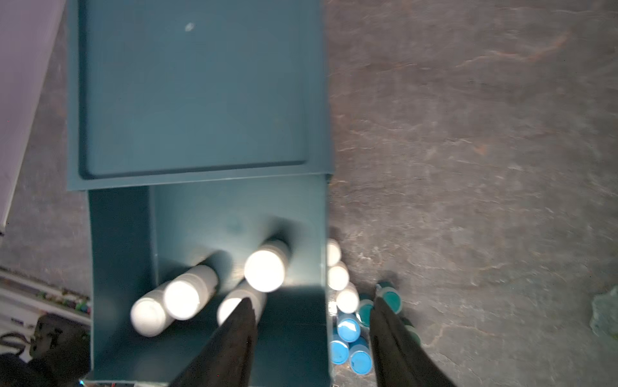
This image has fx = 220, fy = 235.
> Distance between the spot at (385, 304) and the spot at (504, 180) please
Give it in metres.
0.378 m
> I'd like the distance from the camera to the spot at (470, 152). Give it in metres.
0.347 m
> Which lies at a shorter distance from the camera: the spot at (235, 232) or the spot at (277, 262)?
the spot at (277, 262)
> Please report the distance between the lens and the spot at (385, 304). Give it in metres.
0.091 m
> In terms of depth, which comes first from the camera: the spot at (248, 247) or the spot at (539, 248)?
the spot at (248, 247)
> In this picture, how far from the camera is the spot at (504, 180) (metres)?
0.342 m
